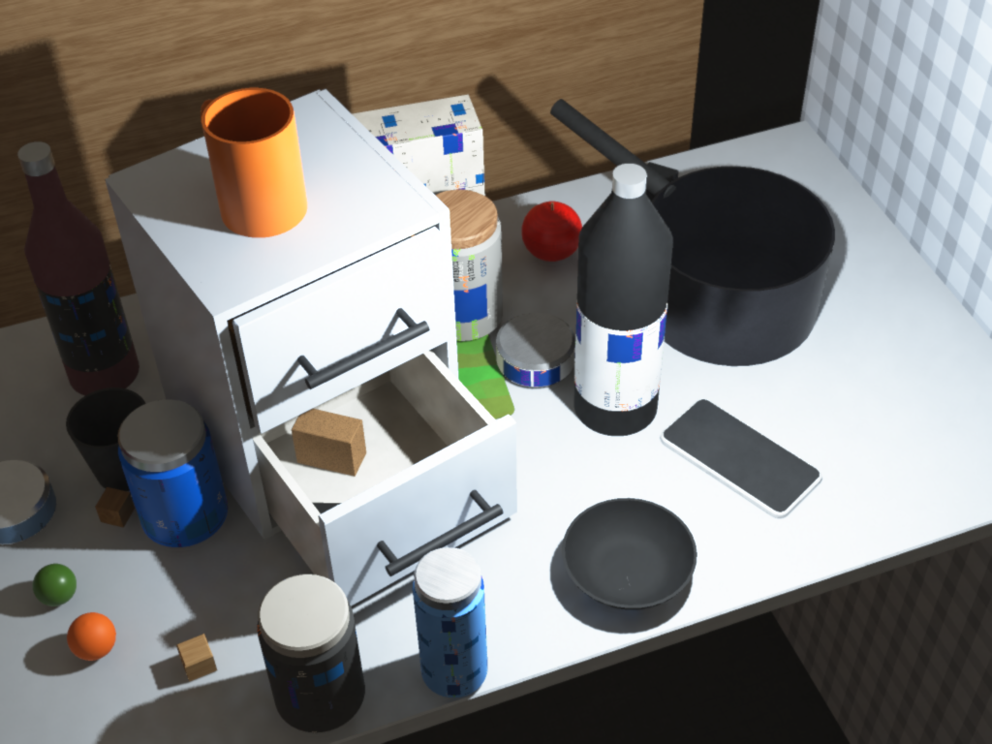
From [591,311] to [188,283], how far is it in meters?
0.39

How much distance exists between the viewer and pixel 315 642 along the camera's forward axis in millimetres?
1187

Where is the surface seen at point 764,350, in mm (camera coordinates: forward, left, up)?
(1556, -286, 23)

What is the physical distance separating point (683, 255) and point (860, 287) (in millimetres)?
203

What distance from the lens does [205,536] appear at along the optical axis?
1417mm

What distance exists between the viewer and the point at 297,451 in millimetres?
1458

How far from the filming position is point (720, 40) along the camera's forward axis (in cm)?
356.4

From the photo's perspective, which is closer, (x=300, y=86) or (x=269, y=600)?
(x=269, y=600)

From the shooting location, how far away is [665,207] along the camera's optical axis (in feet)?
5.30

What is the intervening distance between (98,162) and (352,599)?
847 mm

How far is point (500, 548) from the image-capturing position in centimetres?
141.4

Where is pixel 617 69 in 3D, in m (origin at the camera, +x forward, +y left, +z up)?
(2.128, -0.177, 0.441)

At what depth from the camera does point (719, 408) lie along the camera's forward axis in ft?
4.99

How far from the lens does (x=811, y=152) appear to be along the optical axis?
5.954 ft

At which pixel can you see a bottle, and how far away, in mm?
(76, 282), 1439 mm

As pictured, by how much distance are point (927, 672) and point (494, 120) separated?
3.192 ft

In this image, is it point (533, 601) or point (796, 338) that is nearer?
point (533, 601)

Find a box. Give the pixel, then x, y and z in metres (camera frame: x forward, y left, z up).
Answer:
(329, 441), at (1.428, 0.162, -0.068)

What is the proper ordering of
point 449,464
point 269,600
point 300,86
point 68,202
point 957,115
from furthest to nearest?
point 300,86, point 957,115, point 68,202, point 449,464, point 269,600
